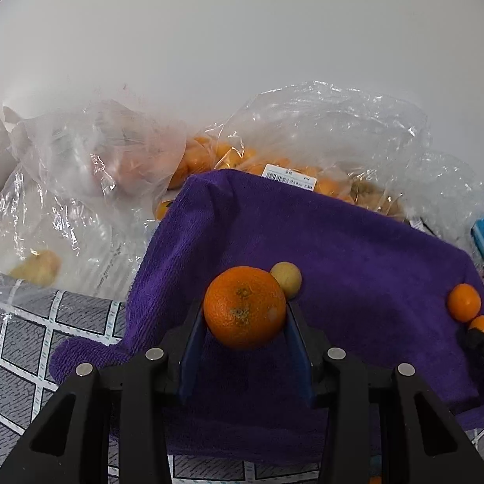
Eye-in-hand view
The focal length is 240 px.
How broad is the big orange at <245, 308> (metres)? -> roughly 0.038m
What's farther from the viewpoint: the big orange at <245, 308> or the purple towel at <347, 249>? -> the purple towel
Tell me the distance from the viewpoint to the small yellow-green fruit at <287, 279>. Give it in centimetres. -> roughly 15.5cm
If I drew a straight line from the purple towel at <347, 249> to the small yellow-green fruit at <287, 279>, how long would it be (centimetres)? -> roughly 9.6cm
